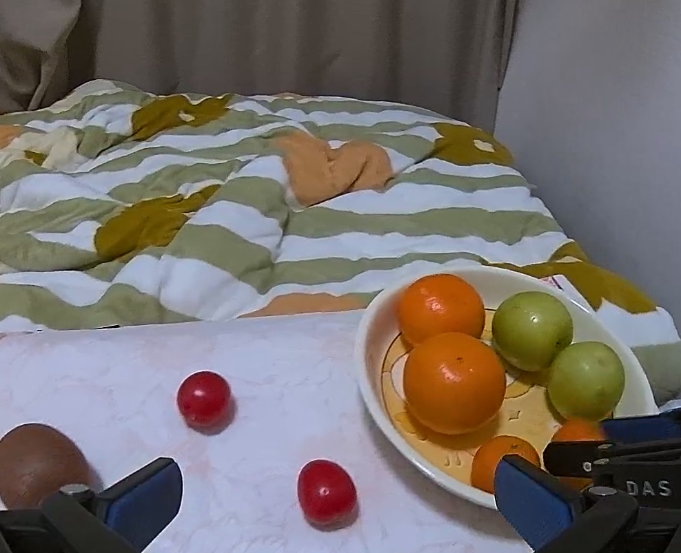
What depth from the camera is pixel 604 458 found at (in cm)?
19.1

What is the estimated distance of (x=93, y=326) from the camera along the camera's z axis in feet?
1.736

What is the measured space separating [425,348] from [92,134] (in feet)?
3.103

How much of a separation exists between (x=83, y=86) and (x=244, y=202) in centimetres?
76.3

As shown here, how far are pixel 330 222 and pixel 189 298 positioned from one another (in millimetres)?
297

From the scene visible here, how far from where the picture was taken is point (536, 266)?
0.636m

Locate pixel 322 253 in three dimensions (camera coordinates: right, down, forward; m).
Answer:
(-0.026, -0.033, 0.752)

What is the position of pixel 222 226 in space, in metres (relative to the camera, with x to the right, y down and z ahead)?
(-0.158, -0.070, 0.684)

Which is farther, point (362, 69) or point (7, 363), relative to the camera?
point (362, 69)

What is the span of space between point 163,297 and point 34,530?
525mm

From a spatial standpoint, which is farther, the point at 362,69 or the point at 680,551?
the point at 362,69

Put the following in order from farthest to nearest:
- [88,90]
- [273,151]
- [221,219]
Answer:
[88,90] → [273,151] → [221,219]

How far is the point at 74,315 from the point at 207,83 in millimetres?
950

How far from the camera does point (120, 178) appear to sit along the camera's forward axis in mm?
858

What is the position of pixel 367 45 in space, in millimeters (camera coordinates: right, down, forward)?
(74, -644, 1330)

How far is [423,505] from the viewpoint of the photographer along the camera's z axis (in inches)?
10.04

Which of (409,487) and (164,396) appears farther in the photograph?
(164,396)

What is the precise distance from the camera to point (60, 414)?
27.4cm

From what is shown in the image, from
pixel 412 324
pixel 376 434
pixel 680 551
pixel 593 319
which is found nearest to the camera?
pixel 680 551

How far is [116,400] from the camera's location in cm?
28.8

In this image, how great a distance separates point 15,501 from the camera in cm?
19.7

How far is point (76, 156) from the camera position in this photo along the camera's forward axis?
921 mm

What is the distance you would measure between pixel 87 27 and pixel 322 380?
1239 mm
